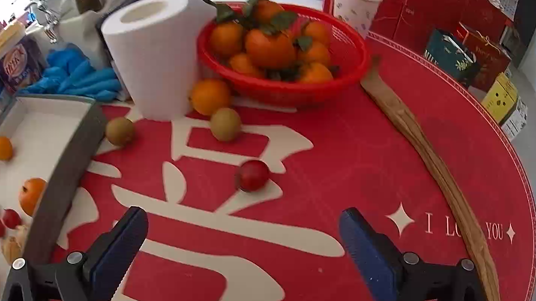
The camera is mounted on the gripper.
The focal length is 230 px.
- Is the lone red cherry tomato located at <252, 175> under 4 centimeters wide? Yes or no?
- yes
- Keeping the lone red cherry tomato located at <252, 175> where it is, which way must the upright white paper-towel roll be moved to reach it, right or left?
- right
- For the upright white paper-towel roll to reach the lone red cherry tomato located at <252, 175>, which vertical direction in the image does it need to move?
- down
